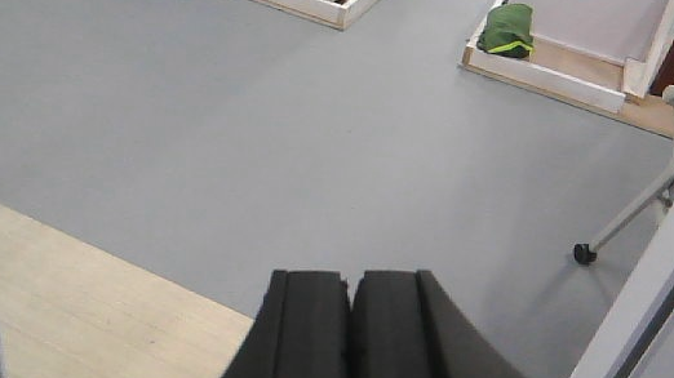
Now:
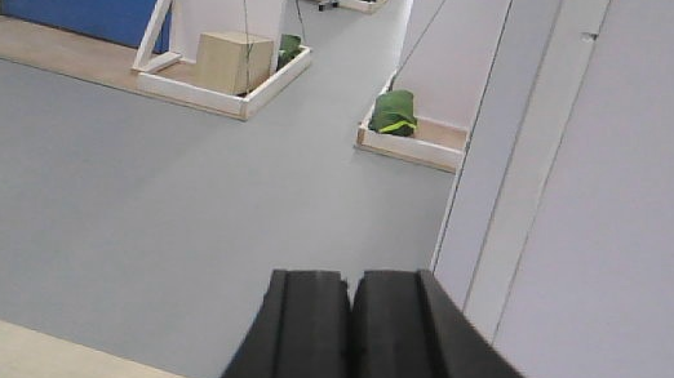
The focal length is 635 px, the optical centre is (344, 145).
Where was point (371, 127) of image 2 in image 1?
[480, 45]
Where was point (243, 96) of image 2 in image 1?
[341, 2]
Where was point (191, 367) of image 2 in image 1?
hidden
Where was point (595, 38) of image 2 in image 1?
out of view
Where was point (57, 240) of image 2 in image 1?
[140, 154]
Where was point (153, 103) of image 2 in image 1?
[247, 5]
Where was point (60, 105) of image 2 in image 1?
[153, 2]
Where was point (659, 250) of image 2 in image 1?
out of view
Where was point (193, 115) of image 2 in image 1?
[287, 21]
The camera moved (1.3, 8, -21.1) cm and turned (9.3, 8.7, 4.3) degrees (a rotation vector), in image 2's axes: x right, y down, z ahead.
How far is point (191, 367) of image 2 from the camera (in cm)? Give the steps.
In image 1: hidden, so can't triangulate
Depth ≈ 147.3 cm
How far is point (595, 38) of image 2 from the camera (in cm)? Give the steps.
In image 1: out of view, so can't triangulate
Depth ≈ 44.4 cm
